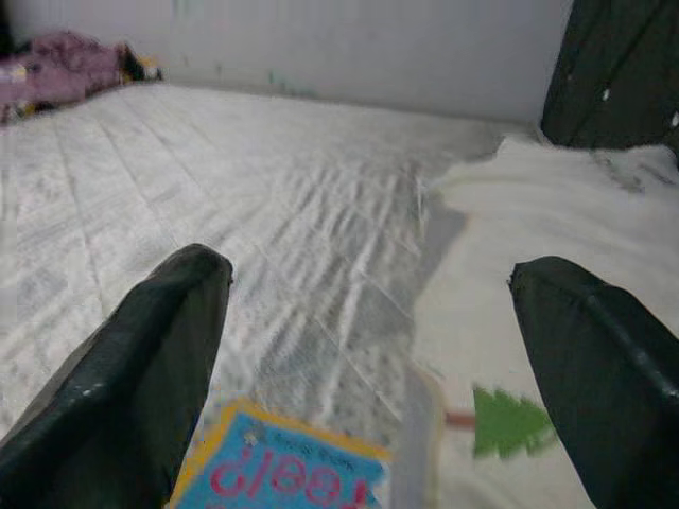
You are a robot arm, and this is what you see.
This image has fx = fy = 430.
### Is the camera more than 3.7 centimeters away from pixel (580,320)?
Yes

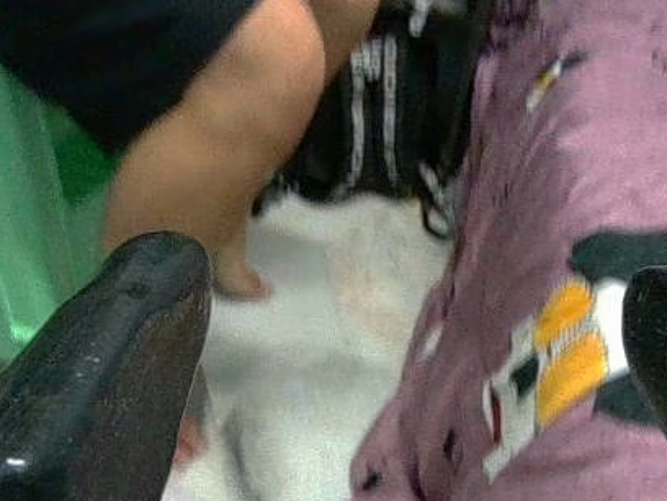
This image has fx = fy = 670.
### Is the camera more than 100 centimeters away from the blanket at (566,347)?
No

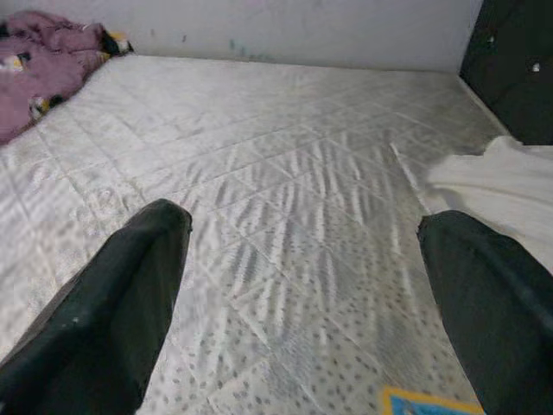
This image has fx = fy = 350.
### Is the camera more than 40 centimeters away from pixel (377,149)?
Yes

